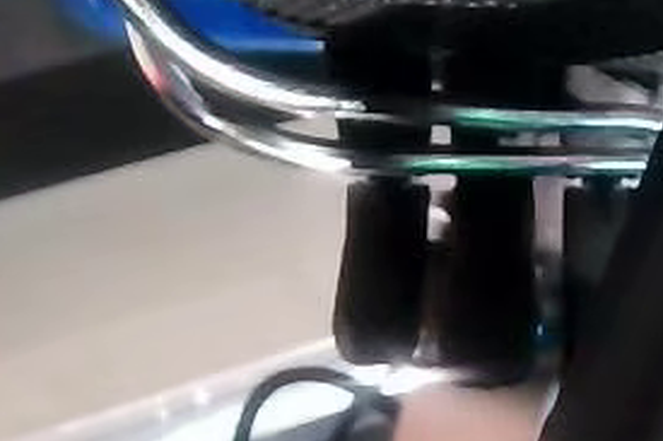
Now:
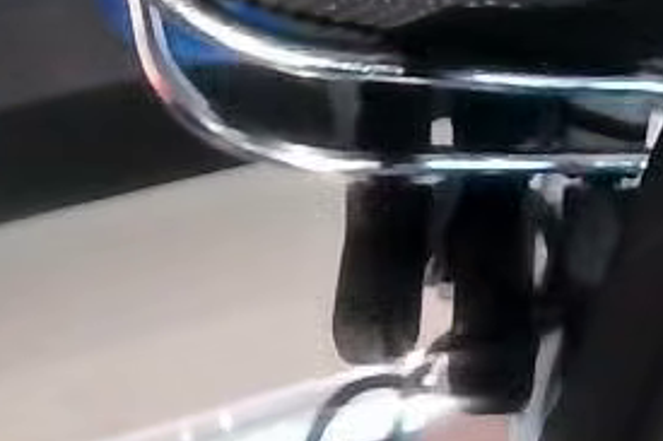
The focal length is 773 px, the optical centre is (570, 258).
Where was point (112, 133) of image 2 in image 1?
[81, 112]
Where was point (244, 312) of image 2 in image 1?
[228, 286]
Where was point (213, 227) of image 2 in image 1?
[190, 204]
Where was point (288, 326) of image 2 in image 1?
[272, 299]
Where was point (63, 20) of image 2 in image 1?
out of view
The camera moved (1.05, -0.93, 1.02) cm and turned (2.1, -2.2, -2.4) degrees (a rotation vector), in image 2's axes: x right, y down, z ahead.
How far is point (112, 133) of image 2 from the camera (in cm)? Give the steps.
Match in image 1: (81, 112)
Lens distortion: small
Corrected for the turn = (81, 112) rotated by (-2.1, 2.2, 2.4) degrees = (130, 125)
Parallax in x = 130 - 112 = 18 px
Pixels from centre = 130 - 570 = -440 px
Depth = (focal length * move right - pixels from centre * move ahead) / parallax = (773 * 1.05 - (-440) * 1.02) / 18 = (811.65 - (-448.8)) / 18 = 1260.45 / 18 = 70.0 cm
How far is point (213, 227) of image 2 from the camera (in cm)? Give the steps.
Match in image 1: (190, 204)
Lens distortion: small
Corrected for the turn = (190, 204) rotated by (-2.1, 2.2, 2.4) degrees = (229, 218)
Parallax in x = 229 - 213 = 16 px
Pixels from centre = 229 - 570 = -341 px
Depth = (focal length * move right - pixels from centre * move ahead) / parallax = (773 * 1.05 - (-341) * 1.02) / 16 = (811.65 - (-347.82)) / 16 = 1159.47 / 16 = 72.5 cm
